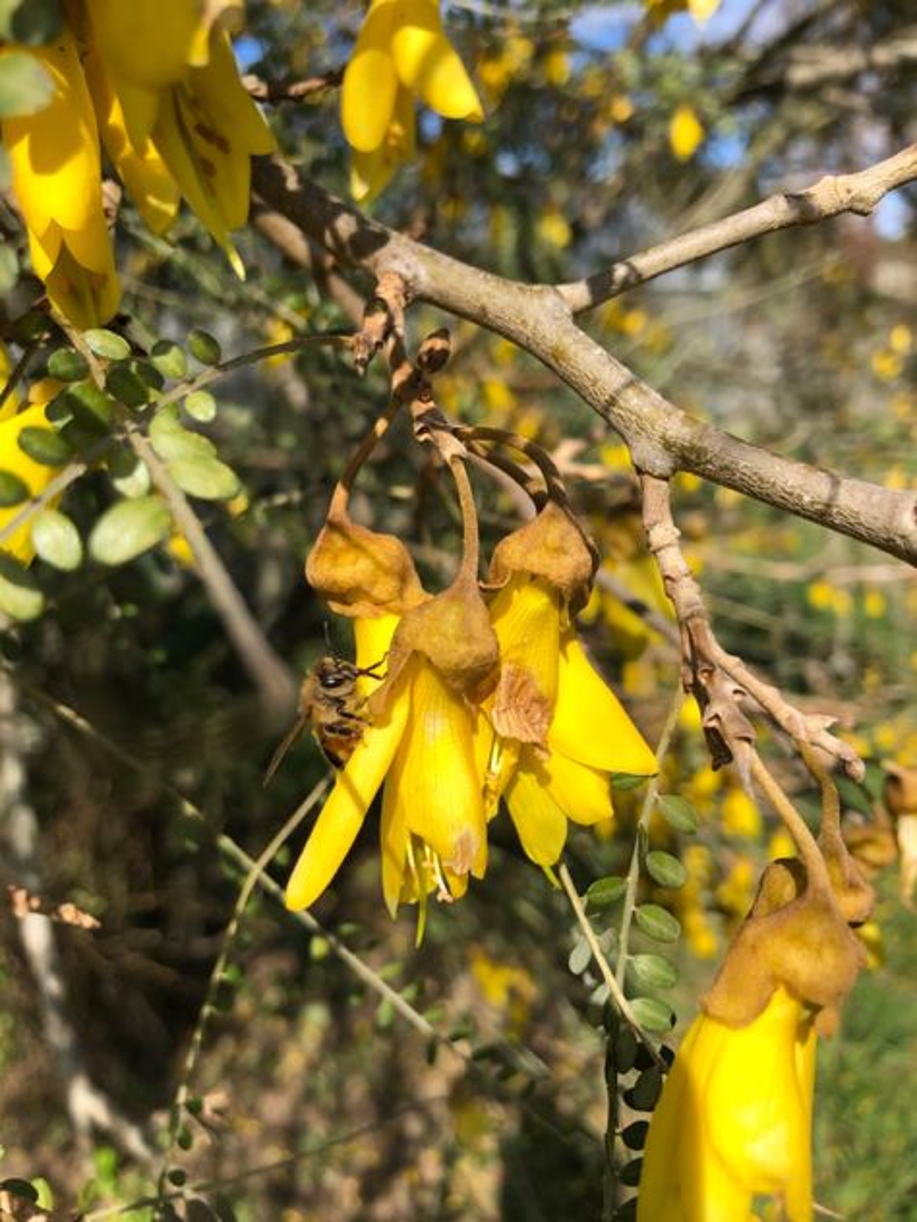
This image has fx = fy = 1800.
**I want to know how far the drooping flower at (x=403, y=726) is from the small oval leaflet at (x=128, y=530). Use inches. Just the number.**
1.5

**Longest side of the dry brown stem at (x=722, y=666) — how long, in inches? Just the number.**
1.5

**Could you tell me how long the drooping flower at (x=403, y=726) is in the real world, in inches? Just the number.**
1.6

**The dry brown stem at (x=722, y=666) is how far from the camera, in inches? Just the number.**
7.4

